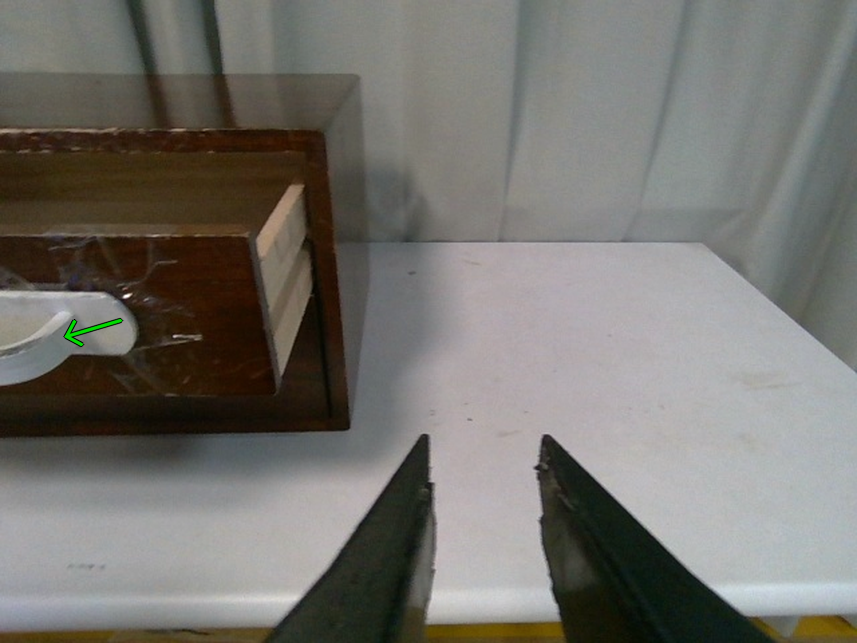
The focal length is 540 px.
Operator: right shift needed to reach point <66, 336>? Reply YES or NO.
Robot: NO
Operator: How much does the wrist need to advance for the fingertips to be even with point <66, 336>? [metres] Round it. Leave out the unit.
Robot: 0.10
